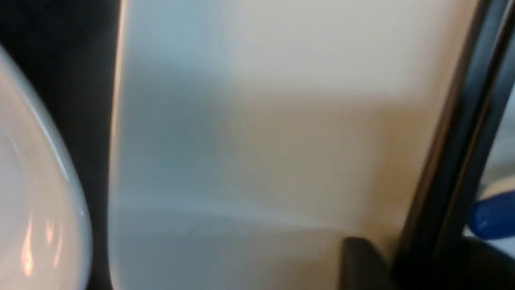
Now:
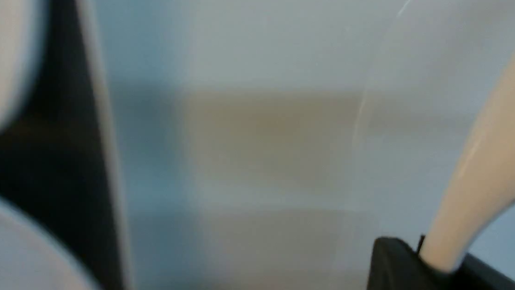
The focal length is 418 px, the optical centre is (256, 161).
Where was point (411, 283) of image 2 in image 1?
on the gripper
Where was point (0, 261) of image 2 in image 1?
out of view
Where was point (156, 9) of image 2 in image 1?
out of view
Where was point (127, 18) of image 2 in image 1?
out of view
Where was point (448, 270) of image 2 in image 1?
on the gripper
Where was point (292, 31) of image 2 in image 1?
out of view
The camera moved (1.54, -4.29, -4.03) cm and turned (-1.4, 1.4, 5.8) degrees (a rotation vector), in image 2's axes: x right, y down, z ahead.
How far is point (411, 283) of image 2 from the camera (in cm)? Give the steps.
Match in image 1: it moves with the camera, so can't triangulate
Depth ≈ 8.9 cm
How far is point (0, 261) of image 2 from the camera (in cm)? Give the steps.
Match in image 1: out of view, so can't triangulate
Depth ≈ 17.5 cm
